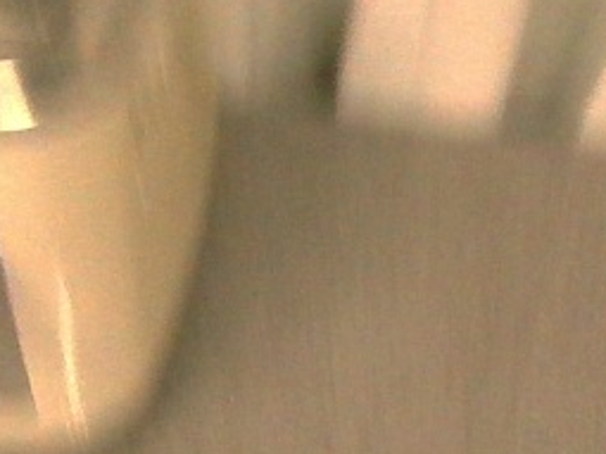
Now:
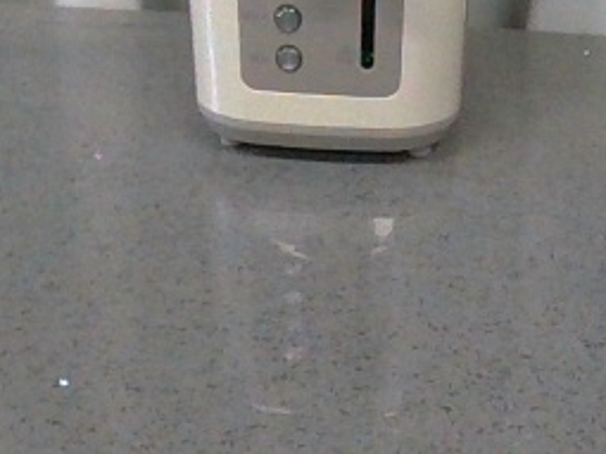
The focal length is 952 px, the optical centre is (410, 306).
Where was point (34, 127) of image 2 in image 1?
out of view
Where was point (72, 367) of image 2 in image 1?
out of view
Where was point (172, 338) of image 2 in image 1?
out of view
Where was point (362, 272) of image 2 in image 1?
out of view
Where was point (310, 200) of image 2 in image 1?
out of view
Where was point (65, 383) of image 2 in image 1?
out of view
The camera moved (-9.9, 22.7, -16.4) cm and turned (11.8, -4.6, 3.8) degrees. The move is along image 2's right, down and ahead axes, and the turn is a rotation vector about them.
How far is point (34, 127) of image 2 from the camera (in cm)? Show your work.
Same point in image 1: out of view, so can't triangulate
Depth ≈ 56.9 cm
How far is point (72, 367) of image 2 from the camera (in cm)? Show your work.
Same point in image 1: out of view, so can't triangulate
Depth ≈ 36.7 cm
